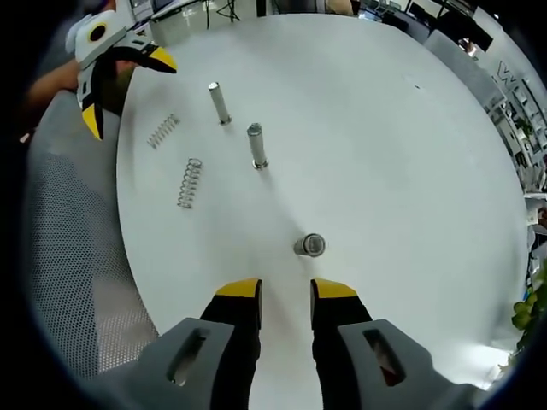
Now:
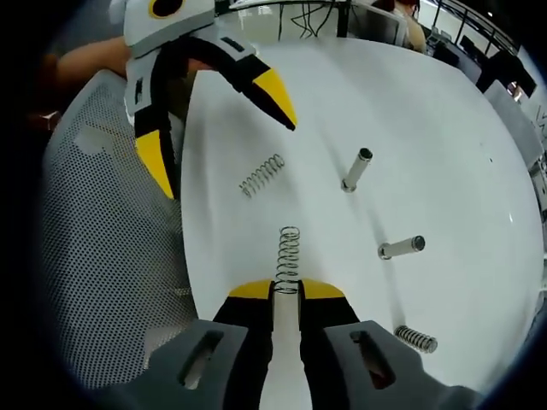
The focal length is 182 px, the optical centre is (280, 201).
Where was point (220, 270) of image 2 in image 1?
[137, 207]
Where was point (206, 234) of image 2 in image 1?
[129, 185]
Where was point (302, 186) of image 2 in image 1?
[190, 130]
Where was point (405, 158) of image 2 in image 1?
[287, 89]
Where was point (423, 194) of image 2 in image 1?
[307, 111]
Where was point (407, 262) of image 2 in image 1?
[290, 168]
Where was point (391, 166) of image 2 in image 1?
[269, 98]
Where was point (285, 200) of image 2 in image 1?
[177, 143]
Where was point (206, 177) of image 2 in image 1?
[130, 147]
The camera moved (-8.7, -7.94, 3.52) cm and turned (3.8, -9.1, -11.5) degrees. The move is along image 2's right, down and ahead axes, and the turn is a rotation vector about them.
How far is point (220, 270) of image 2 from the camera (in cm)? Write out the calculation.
In image 1: (137, 207)
Lens distortion: too large to triangulate
Estimated depth ~ 16.0 cm
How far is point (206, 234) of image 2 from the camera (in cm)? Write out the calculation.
In image 1: (129, 185)
Lens distortion: too large to triangulate
Estimated depth ~ 17.4 cm
